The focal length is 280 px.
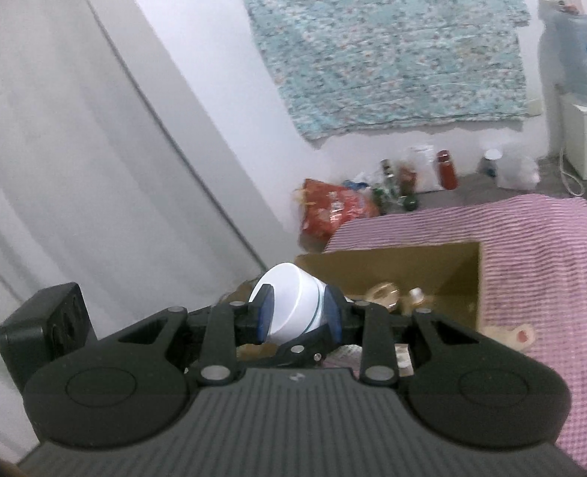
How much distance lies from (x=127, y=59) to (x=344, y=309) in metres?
1.40

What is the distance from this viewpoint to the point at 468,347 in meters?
0.06

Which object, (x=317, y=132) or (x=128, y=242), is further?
(x=317, y=132)

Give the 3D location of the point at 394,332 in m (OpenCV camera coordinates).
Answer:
(0.034, 0.032, 0.087)

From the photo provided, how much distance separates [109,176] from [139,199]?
0.17 metres

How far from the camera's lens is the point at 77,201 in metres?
0.87

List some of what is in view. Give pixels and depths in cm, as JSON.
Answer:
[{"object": "red bag", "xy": [331, 209], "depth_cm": 130.2}, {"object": "open cardboard box", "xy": [457, 265], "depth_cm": 35.6}, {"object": "pink checked cloth", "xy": [528, 236], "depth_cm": 39.6}]

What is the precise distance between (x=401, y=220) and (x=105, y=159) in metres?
1.14

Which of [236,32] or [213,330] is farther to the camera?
[236,32]

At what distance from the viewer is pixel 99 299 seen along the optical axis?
0.94m

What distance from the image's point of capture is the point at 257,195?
3.870 feet

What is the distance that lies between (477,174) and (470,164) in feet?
0.26

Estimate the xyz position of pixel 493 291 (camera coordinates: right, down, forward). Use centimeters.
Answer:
(33.1, 9.1, 37.2)

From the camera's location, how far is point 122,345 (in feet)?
0.20

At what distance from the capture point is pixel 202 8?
3.033 feet

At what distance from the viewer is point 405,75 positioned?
3.388ft

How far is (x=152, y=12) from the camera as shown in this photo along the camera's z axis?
73.5cm

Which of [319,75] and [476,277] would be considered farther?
[319,75]
